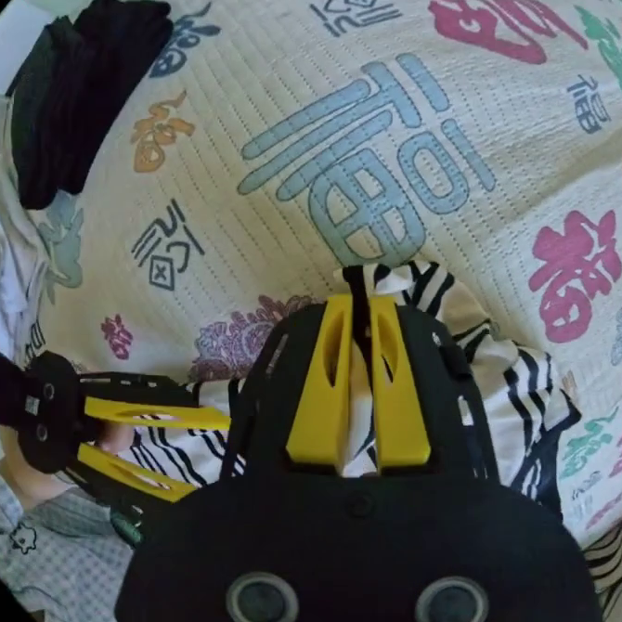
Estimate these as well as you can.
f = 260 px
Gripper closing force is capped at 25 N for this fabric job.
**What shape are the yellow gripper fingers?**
They're long tapered wedges with slots cut through them.

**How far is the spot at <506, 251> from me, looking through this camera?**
6.3 inches.

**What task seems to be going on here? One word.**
Folding

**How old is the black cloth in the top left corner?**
Can't tell its age from a photo.

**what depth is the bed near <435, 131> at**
5.8 inches.

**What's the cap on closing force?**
25 N

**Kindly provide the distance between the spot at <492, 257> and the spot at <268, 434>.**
7.4 inches.

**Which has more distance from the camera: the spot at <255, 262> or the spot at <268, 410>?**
The spot at <255, 262>.

